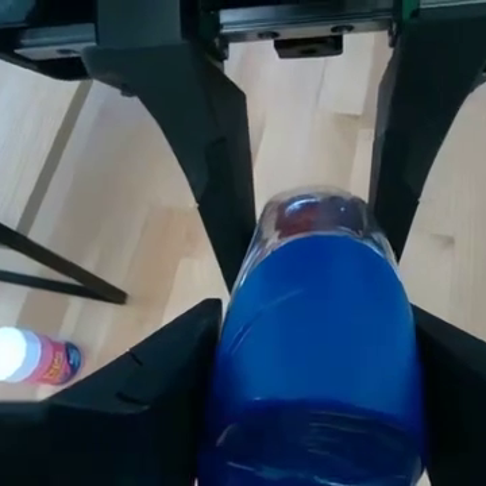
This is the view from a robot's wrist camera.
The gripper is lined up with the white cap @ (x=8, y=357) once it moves 7.8 inches left and 4.9 inches down.
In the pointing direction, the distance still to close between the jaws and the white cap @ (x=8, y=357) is 6.6 inches.
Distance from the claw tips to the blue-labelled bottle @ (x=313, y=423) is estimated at 1.6 inches.
